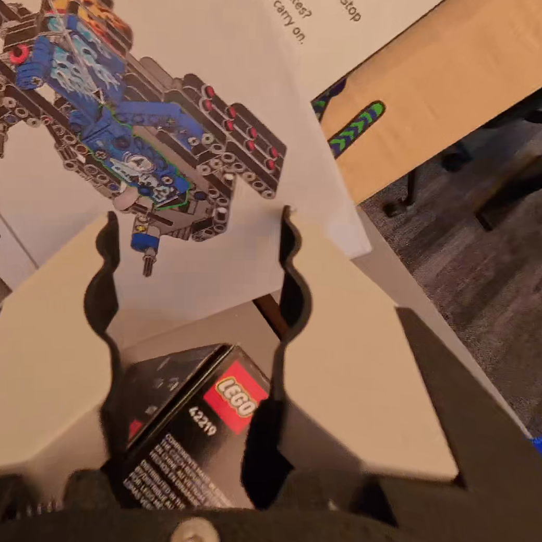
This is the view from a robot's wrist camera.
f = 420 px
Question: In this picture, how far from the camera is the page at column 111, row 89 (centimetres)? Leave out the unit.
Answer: 13.6

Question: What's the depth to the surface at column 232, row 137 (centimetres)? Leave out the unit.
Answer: 14.5

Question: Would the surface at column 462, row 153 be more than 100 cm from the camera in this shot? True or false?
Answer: True.

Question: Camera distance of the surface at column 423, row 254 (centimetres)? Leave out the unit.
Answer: 155.2

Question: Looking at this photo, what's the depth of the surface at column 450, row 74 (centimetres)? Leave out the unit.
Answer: 14.8

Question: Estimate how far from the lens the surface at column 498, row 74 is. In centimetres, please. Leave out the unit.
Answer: 14.7

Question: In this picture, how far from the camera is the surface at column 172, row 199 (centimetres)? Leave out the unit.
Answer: 15.1

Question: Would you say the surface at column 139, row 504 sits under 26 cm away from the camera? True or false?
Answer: True.

